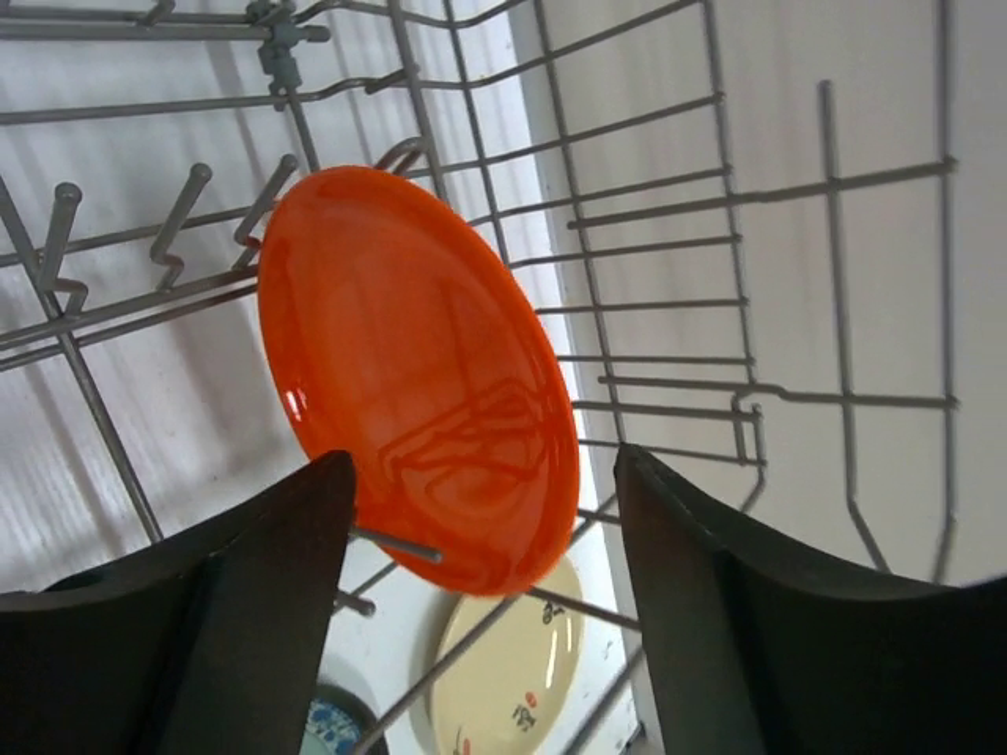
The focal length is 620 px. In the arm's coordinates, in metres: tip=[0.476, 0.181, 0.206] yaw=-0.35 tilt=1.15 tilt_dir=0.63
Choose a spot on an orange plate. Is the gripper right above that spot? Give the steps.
Orange plate: at (411, 354)
Spot straight below the gripper: (177, 430)
Offset right in the picture ≈ 0.022 m
Offset up in the picture ≈ 0.027 m
Picture right, in the arm's axes = (cos(yaw), sin(yaw)) = (cos(-0.35), sin(-0.35)) = (0.939, -0.343)
Picture up, in the arm's axes = (-sin(yaw), cos(yaw)) = (0.343, 0.939)
Move = offset right * picture right + offset up * picture up = 0.022 * (0.939, -0.343) + 0.027 * (0.343, 0.939) = (0.030, 0.018) m
Target = tip + move = (0.476, 0.181) + (0.030, 0.018) = (0.506, 0.199) m
Length of the move = sqrt(0.030^2 + 0.018^2) = 0.035 m
Lined up (within 0.02 m)? 0.035 >= 0.02, so no
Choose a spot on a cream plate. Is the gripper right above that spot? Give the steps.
Cream plate: at (497, 700)
Spot straight below the gripper: (177, 430)
Offset right in the picture ≈ 0.205 m
Offset up in the picture ≈ -0.198 m
Picture right, in the arm's axes = (cos(yaw), sin(yaw)) = (cos(-0.35), sin(-0.35)) = (0.939, -0.343)
Picture up, in the arm's axes = (-sin(yaw), cos(yaw)) = (0.343, 0.939)
Move = offset right * picture right + offset up * picture up = 0.205 * (0.939, -0.343) + (-0.198) * (0.343, 0.939) = (0.125, -0.256) m
Target = tip + move = (0.476, 0.181) + (0.125, -0.256) = (0.601, -0.075) m
Length of the move = sqrt(0.125^2 + (-0.256)^2) = 0.285 m
Lined up (within 0.02 m)? 0.285 >= 0.02, so no
